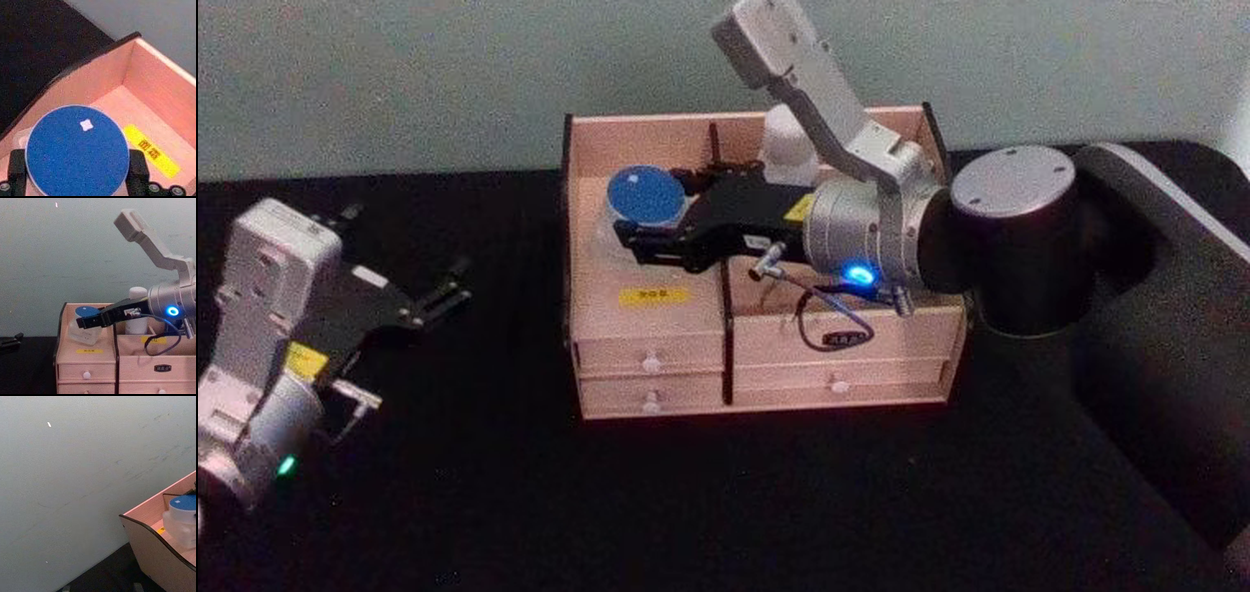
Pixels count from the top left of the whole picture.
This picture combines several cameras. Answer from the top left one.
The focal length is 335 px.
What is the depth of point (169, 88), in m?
0.25
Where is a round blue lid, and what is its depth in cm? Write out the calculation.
Pixel: (76, 154)
Edges: (40, 119), (114, 193)
Apparent span = √((114 − 40)² + (193 − 119)²) = 105 px
Actual span ≈ 4.6 cm
Depth = focal length × actual span ÷ apparent span = 335 × 4.6 ÷ 105 = 14.7 cm
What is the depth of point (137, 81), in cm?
27.7
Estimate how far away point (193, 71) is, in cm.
38.7
